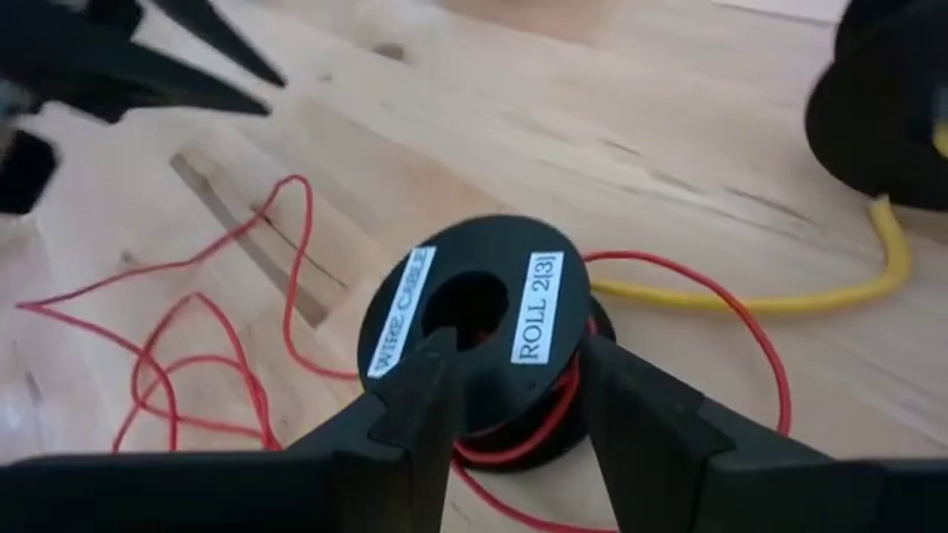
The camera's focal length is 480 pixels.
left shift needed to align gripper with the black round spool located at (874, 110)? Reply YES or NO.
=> NO.
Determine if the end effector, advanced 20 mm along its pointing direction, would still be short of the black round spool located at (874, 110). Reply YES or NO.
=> YES.
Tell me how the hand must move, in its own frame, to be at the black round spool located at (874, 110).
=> Right by 92 mm / up by 51 mm / forward by 33 mm.
